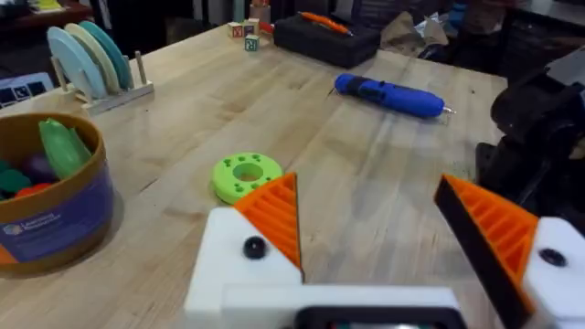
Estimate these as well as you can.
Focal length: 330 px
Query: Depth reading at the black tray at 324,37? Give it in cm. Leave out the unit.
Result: 76.7
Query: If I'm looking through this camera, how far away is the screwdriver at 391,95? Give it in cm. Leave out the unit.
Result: 61.7
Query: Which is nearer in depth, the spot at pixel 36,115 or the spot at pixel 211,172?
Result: spot at pixel 36,115
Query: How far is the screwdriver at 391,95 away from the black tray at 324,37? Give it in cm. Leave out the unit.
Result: 25.0
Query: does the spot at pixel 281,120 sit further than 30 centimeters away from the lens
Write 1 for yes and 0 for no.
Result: 1
